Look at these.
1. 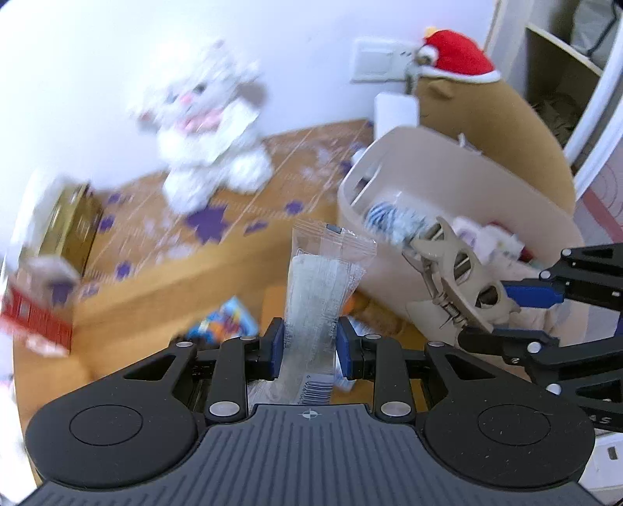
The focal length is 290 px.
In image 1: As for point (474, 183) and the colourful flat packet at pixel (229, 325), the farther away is point (474, 183).
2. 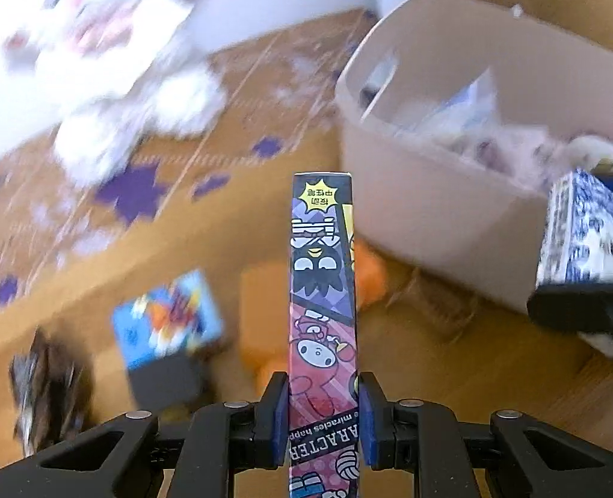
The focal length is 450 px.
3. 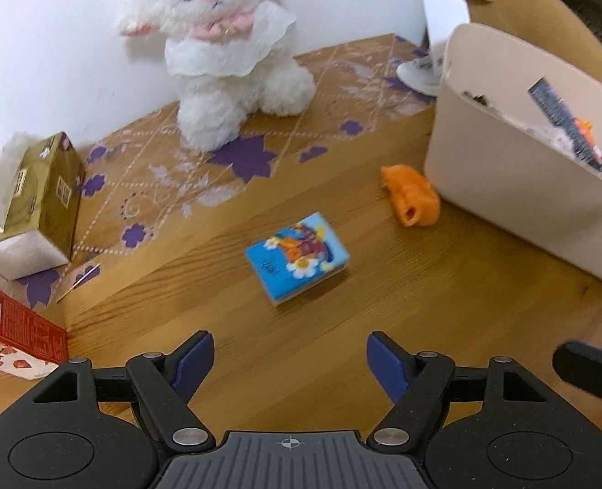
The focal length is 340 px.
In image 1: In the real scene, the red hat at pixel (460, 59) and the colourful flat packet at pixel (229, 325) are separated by 54.7 cm, point to point.
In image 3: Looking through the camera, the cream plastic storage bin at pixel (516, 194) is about 23.0 cm away.
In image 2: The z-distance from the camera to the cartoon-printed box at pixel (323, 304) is 14.0 cm.
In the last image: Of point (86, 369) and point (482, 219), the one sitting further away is point (482, 219).
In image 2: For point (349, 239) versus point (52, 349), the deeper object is point (52, 349).
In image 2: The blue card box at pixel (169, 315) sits 26.4 cm from the camera.
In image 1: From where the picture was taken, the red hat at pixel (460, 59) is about 37.5 cm away.
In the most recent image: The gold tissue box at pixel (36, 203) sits 23.4 cm from the camera.
